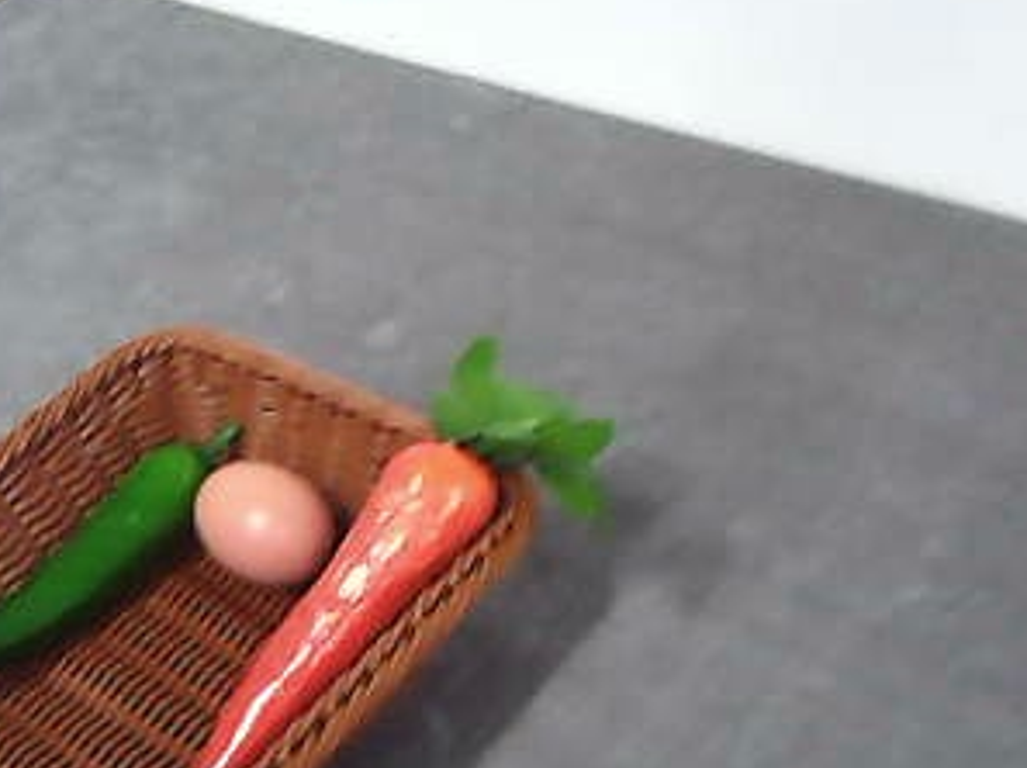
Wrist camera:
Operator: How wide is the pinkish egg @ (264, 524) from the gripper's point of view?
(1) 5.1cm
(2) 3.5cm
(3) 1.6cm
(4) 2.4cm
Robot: 1
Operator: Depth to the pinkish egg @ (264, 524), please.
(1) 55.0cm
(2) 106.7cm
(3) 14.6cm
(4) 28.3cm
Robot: 1
